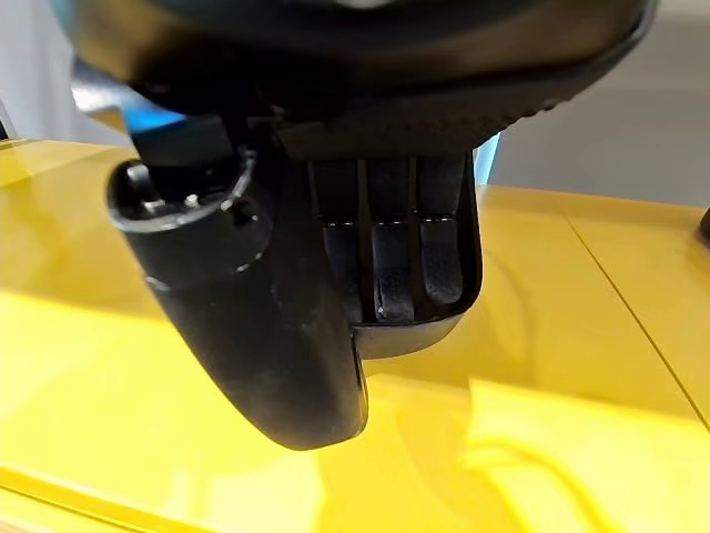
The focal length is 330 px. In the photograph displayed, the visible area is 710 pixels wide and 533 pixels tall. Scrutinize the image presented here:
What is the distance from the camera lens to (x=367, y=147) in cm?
6.4

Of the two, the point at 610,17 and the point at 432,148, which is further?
the point at 432,148

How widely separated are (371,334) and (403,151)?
4.7 centimetres

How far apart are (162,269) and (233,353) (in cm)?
2.1

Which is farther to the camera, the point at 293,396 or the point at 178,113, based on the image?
the point at 293,396

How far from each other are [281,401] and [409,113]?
63mm

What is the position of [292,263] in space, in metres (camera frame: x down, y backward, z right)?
(-0.002, -0.063, -0.012)

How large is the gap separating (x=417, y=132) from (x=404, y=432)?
0.131 metres

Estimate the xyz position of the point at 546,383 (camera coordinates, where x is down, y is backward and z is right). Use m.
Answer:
(0.057, -0.179, 0.102)

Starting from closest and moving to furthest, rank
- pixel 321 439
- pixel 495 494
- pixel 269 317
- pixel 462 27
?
pixel 462 27
pixel 269 317
pixel 321 439
pixel 495 494

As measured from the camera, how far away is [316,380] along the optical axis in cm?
7.6

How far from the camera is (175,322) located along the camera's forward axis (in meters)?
0.062

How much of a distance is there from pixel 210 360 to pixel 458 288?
2.56 inches

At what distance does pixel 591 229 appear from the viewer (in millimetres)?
347

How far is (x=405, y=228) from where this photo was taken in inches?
3.76

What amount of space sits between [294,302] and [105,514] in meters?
0.130

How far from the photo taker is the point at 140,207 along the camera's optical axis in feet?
0.177

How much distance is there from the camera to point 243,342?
0.209 ft

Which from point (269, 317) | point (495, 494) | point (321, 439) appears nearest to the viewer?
point (269, 317)

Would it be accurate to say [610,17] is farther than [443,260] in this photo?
No

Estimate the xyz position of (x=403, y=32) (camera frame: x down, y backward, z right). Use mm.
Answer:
(-30, -42, 6)

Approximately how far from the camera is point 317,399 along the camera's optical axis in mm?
79

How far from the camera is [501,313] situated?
226 mm
